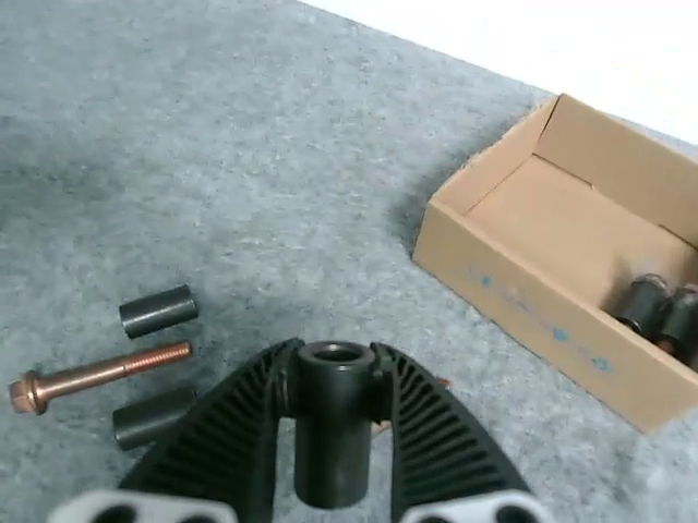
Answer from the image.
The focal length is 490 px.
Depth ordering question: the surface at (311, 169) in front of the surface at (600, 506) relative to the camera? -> No
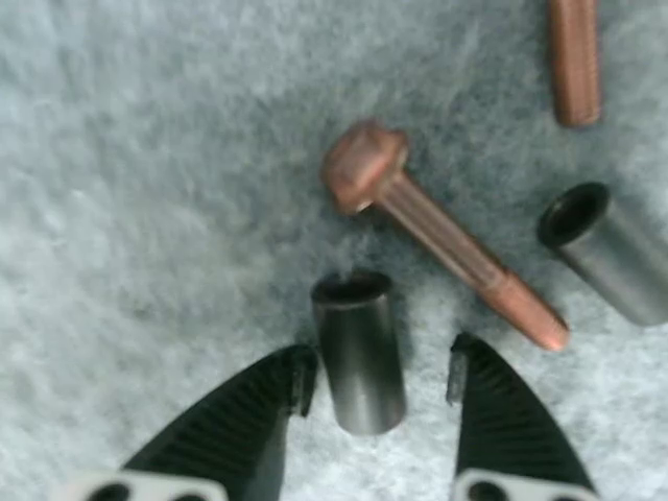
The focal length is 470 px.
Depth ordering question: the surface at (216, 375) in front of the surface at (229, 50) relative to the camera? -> No
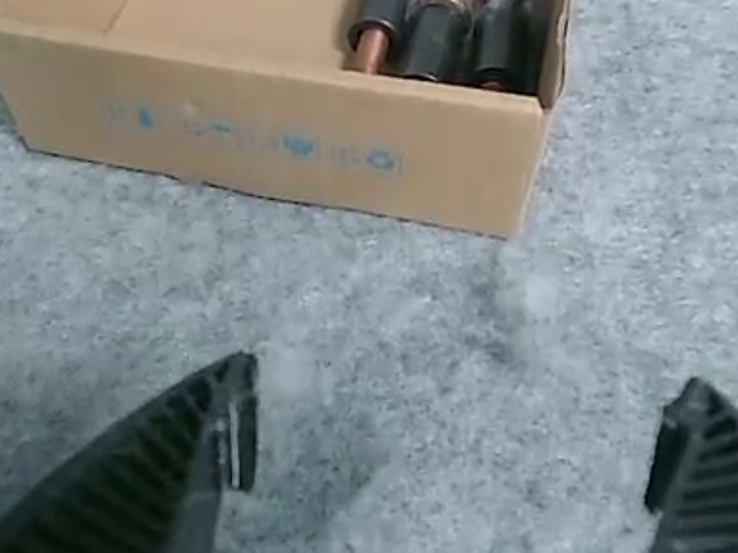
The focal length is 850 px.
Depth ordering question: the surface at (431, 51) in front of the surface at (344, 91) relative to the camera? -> No
